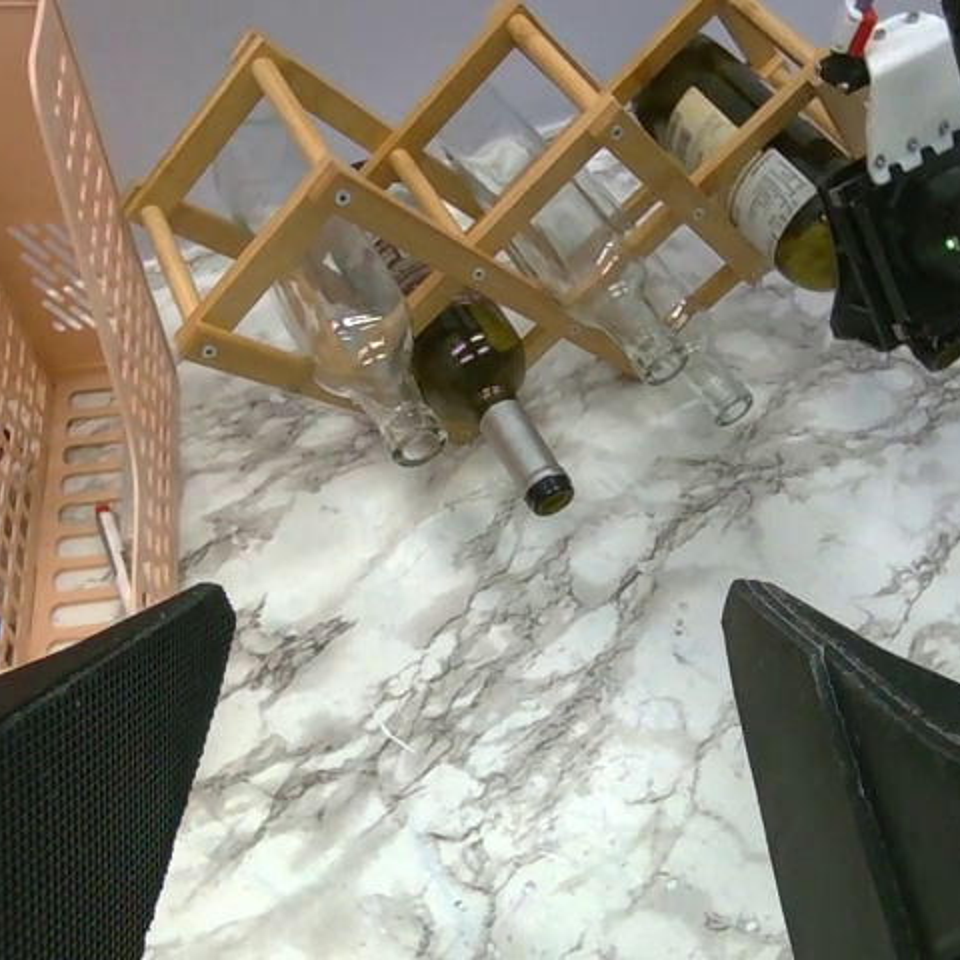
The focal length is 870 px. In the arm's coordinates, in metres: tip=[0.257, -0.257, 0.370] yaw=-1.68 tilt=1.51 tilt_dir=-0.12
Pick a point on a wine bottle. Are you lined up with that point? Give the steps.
Wine bottle: at (471, 359)
Where the gripper would land if lowered straight down: (419, 947)
Error right in the picture: about 0.011 m
Error up in the picture: about 0.303 m
Picture right, in the arm's axes = (cos(yaw), sin(yaw)) = (cos(-1.68), sin(-1.68)) = (-0.109, -0.994)
Picture up, in the arm's axes = (-sin(yaw), cos(yaw)) = (0.994, -0.109)
Move = error right * picture right + error up * picture up = 0.011 * (-0.109, -0.994) + 0.303 * (0.994, -0.109) = (0.300, -0.044) m
Goal = tip + move = (0.257, -0.257) + (0.300, -0.044) = (0.557, -0.301) m
Length of the move = sqrt(0.300^2 + (-0.044)^2) = 0.303 m
Lined up (within 0.02 m)? 0.303 >= 0.02, so no
